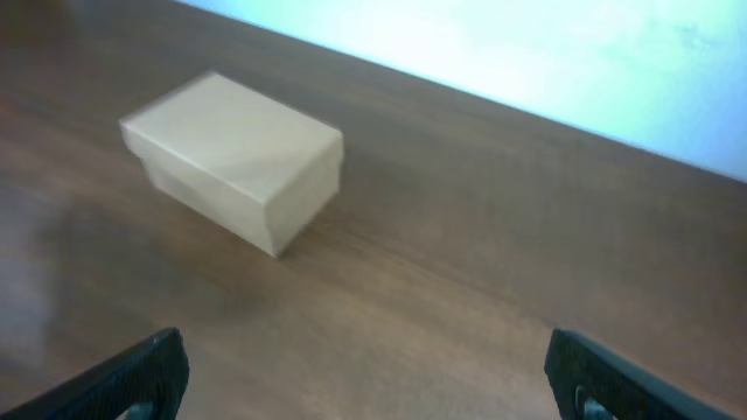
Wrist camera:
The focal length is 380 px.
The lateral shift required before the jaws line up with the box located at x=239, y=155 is 0.137m to the left.
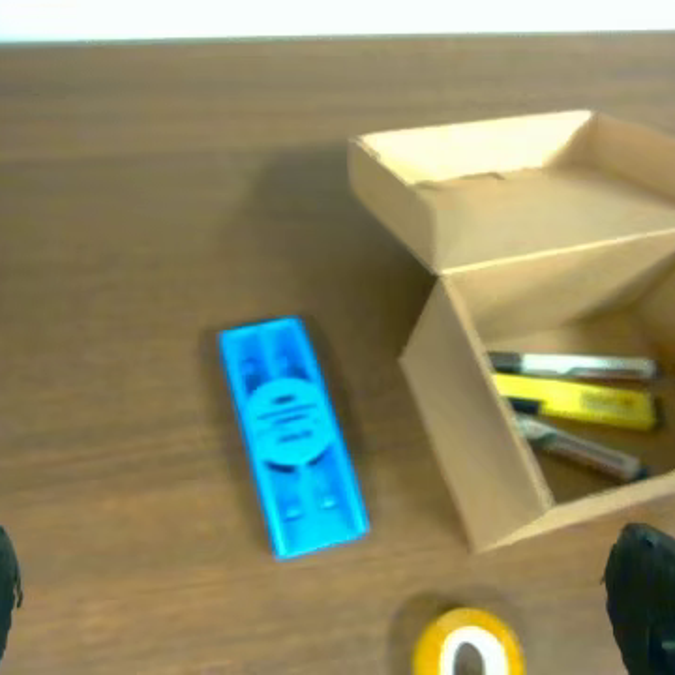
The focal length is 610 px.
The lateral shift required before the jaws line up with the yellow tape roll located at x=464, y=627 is 0.078m to the right.
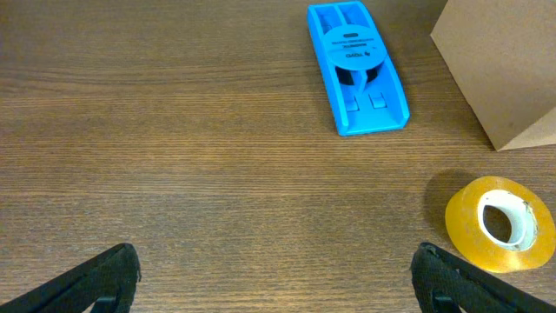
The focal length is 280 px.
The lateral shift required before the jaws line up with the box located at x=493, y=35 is 0.151m to the right.
